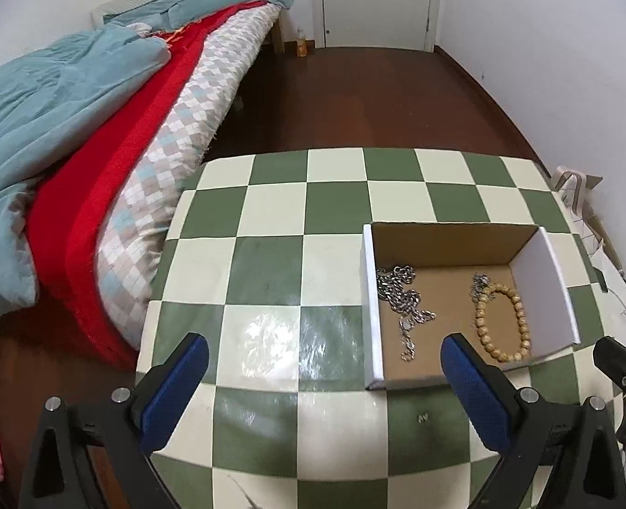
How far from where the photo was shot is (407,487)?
0.531 feet

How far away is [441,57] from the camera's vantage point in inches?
61.87

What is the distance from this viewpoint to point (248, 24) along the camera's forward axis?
0.817 metres

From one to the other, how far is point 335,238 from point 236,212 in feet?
0.394

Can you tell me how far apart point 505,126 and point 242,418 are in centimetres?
151.7

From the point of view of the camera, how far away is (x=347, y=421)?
0.654 feet

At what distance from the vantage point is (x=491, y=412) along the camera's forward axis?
6.3 centimetres

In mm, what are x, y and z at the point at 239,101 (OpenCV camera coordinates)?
(-372, -762, 1236)

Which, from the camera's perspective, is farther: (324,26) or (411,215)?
(324,26)

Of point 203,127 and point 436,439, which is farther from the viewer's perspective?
point 203,127

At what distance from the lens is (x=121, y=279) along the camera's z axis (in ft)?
0.920

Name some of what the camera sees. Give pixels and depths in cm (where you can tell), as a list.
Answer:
- silver chain (402, 297)
- open cardboard box (556, 281): 17.5 cm
- bed (91, 124)
- wooden bead bracelet (503, 322)

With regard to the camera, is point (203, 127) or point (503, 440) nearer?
point (503, 440)

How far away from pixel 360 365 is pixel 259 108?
52.23 inches

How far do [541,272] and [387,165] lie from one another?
22.6 cm

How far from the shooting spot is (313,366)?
0.225 m

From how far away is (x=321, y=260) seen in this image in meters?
0.278

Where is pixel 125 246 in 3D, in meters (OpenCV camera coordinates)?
(-0.232, -0.009, 0.295)
